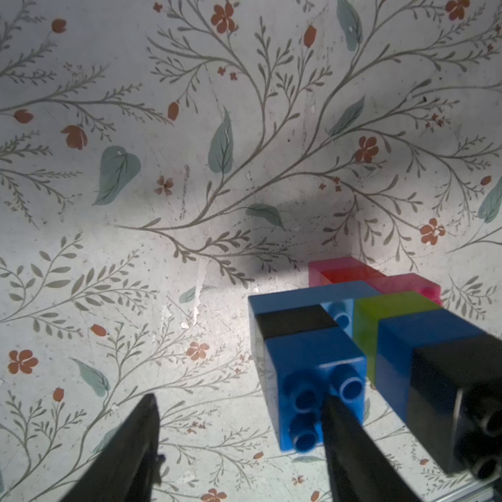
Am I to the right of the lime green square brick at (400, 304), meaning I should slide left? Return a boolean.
false
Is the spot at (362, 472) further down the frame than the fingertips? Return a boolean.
true
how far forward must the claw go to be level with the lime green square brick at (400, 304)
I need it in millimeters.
37
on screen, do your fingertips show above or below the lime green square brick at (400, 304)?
below
